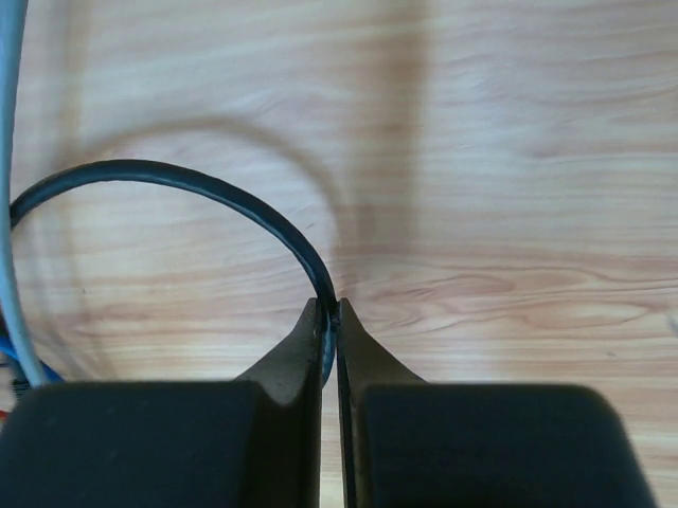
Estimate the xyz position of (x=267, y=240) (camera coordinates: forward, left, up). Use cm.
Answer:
(15.5, 2.5, 0.4)

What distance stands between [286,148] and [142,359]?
14.2cm

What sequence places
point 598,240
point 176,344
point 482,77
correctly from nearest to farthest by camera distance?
1. point 482,77
2. point 598,240
3. point 176,344

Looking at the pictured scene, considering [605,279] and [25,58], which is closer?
[25,58]

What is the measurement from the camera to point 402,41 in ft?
0.362

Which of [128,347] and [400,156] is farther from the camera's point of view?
[128,347]

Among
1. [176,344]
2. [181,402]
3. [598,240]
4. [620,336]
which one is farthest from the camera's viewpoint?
[176,344]

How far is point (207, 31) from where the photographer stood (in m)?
0.114

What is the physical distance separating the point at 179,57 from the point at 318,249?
0.252ft

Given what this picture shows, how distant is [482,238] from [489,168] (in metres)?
0.026

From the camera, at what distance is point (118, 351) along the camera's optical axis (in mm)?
207

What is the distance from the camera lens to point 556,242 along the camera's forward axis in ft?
0.462

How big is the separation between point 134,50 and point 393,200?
9.2cm

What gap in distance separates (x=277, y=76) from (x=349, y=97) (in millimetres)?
22

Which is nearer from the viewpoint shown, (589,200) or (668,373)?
(589,200)

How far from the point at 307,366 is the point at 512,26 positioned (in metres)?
0.099

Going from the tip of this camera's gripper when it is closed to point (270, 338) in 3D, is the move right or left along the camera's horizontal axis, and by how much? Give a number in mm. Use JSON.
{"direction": "left", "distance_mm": 28}

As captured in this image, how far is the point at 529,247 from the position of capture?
0.470 feet

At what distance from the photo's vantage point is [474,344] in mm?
174

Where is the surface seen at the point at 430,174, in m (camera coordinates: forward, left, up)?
(0.132, -0.031, 0.025)

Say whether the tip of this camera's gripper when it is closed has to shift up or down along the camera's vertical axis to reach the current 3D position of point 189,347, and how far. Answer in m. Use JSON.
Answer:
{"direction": "down", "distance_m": 0.026}

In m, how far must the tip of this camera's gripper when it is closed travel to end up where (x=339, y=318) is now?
0.026

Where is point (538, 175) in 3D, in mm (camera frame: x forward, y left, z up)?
(128, -64, 24)

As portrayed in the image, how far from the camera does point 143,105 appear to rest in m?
0.130

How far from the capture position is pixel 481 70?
11.2 cm

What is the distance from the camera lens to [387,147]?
0.128m

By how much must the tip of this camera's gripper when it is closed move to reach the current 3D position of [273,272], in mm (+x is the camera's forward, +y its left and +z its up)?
(14, 23, 12)
